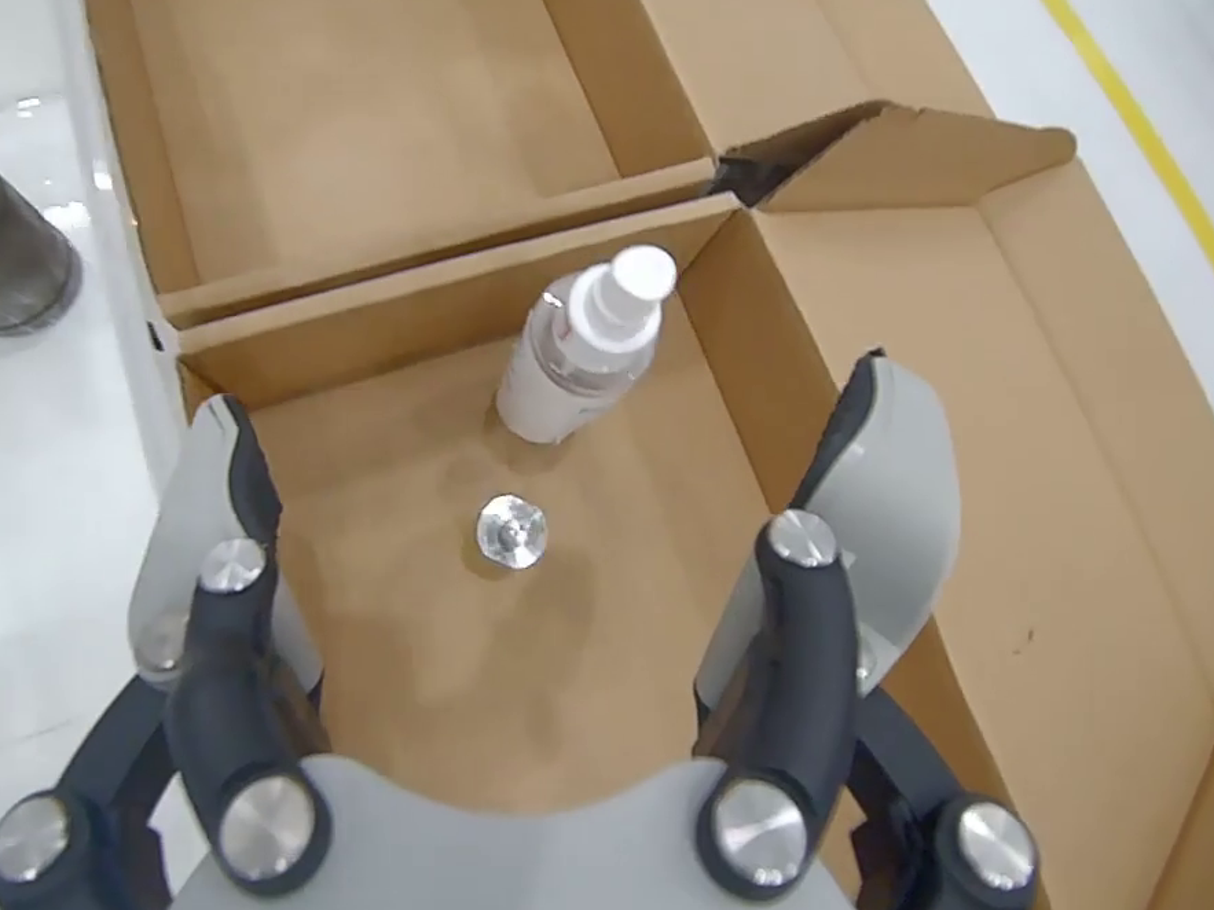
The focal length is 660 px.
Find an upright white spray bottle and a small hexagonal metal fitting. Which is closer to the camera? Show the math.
Upright white spray bottle: at (576, 349), depth ≈ 18.7 cm
Small hexagonal metal fitting: at (512, 531), depth ≈ 26.8 cm
Depths: 18.7 < 26.8
Closer to the camera: upright white spray bottle
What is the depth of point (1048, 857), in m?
0.211
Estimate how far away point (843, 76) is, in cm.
38.2
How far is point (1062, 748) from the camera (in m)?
0.235
